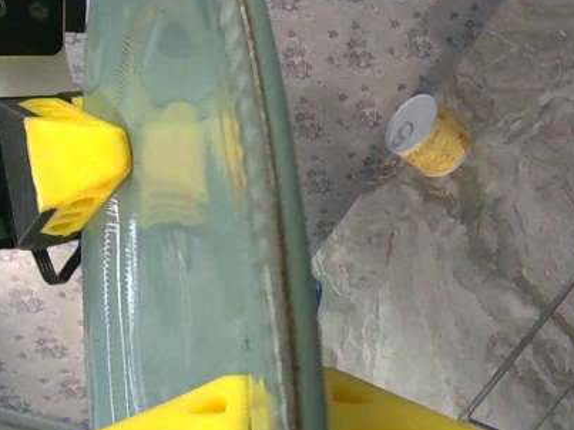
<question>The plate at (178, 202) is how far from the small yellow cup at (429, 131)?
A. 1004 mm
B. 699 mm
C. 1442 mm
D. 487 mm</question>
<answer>D</answer>
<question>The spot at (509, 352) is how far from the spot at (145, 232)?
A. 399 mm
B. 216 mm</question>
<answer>A</answer>
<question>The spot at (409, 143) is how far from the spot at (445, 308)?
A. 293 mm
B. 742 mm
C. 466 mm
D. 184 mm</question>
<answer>D</answer>
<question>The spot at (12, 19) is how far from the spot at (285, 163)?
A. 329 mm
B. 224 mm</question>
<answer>B</answer>
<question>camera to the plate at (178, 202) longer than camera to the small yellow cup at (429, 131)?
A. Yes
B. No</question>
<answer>B</answer>
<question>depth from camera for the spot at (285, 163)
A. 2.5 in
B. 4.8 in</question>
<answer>A</answer>
